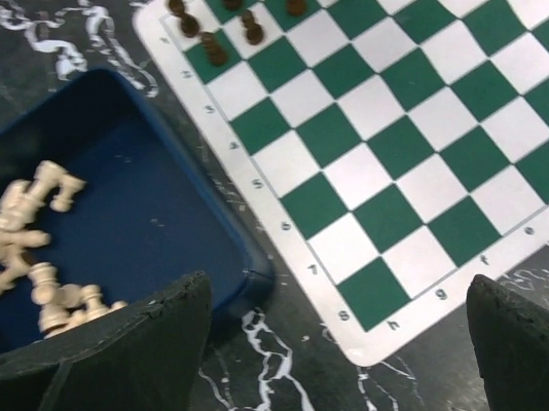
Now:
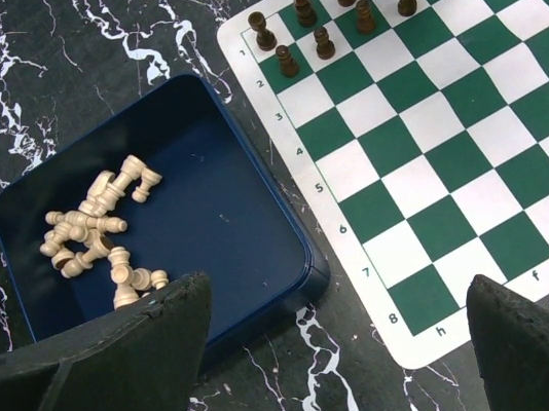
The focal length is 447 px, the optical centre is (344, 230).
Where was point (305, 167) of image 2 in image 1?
[242, 163]
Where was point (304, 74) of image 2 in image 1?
[233, 62]
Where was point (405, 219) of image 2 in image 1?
[349, 211]
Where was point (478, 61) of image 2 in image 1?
[415, 40]
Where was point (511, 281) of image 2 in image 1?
[461, 267]
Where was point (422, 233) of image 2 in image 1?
[367, 225]
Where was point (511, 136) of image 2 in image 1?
[452, 118]
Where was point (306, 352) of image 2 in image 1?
[256, 359]
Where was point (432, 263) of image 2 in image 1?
[380, 255]
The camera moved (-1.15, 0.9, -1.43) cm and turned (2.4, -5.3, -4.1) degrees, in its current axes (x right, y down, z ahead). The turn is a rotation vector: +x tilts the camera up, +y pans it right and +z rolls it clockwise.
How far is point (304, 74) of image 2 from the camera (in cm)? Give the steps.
In image 1: (233, 62)
Lens distortion: small
Without the rotation = (233, 62) rotated by (-2.4, 5.3, 4.1) degrees = (288, 80)
Parallax in x = 288 - 304 = -16 px
Pixels from centre = 288 - 344 = -56 px
Depth = (focal length * move right - pixels from centre * move ahead) / parallax = (447 * (-1.15) - (-56) * (-1.43)) / (-16) = (-514.05 - 80.08) / (-16) = -594.13 / (-16) = 37.1 cm
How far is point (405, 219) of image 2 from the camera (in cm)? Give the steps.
In image 1: (349, 211)
Lens distortion: small
Without the rotation = (349, 211) rotated by (-2.4, 5.3, 4.1) degrees = (391, 232)
Parallax in x = 391 - 405 = -14 px
Pixels from centre = 391 - 344 = 47 px
Depth = (focal length * move right - pixels from centre * move ahead) / parallax = (447 * (-1.15) - 47 * (-1.43)) / (-14) = (-514.05 - (-67.21)) / (-14) = -446.84 / (-14) = 31.9 cm
